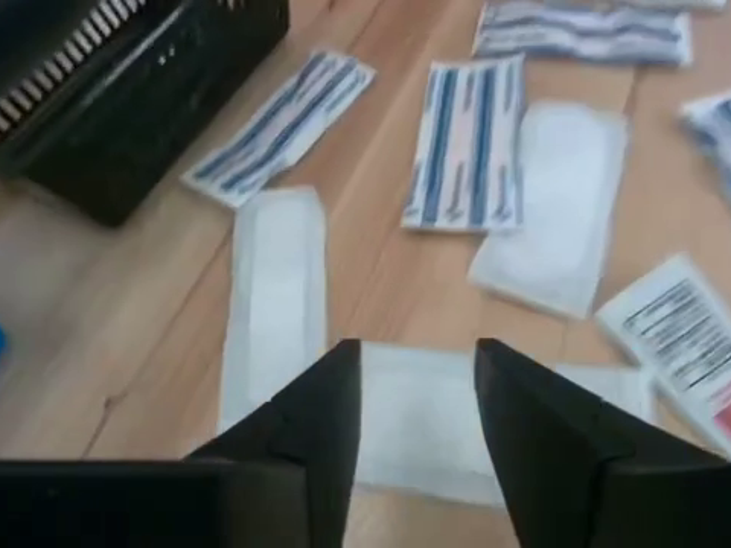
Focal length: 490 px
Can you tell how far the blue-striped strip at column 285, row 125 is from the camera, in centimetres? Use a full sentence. The estimated depth of the blue-striped strip at column 285, row 125 from the camera is 21.2 centimetres.
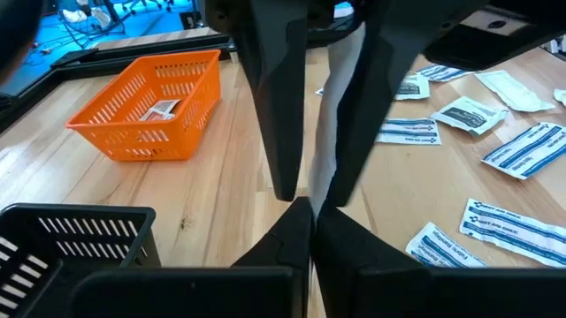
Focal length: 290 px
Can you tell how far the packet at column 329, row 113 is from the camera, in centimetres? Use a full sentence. The estimated depth of the packet at column 329, row 113 from the camera is 9.5 centimetres.
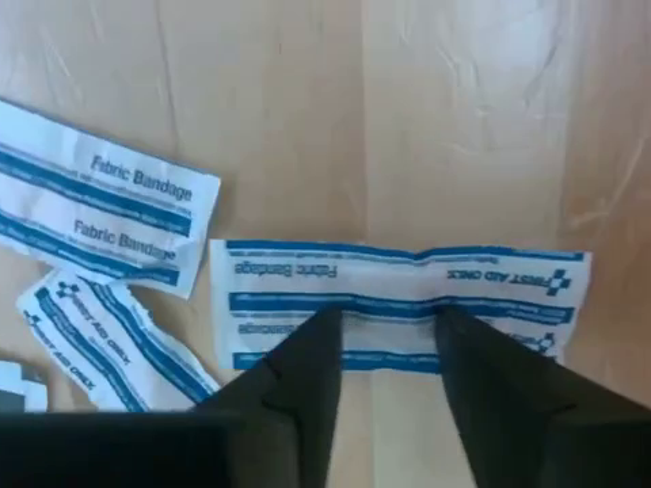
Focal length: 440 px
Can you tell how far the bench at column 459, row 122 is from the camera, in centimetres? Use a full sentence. The estimated depth of the bench at column 459, row 122 from the camera is 7.9 centimetres.
